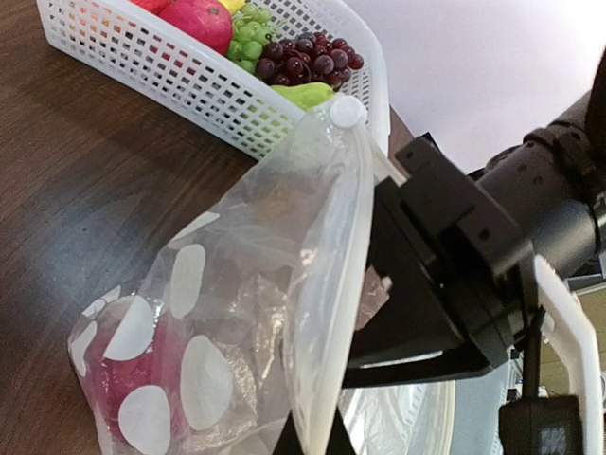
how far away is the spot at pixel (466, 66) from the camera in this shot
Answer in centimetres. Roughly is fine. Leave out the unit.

49

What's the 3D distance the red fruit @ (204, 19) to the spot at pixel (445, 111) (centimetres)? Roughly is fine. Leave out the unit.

53

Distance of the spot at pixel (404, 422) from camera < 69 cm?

yes

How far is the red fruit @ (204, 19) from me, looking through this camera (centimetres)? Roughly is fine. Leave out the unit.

21

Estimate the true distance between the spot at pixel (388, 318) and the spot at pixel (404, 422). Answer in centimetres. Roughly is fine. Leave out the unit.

32

